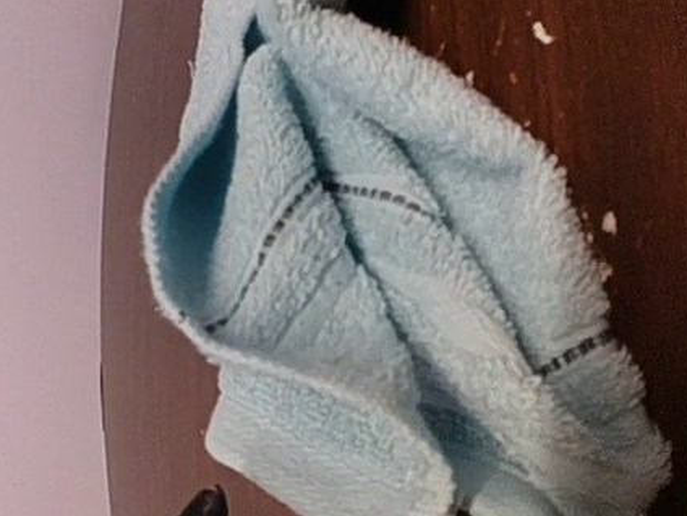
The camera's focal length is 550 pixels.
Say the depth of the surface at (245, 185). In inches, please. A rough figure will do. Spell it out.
four inches
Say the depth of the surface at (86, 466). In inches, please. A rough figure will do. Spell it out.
twenty-two inches
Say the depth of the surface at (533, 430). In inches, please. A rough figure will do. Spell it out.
three inches
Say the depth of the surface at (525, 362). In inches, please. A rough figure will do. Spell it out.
four inches
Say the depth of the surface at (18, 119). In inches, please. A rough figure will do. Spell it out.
twenty-one inches
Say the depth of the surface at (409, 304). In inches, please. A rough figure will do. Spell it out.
four inches
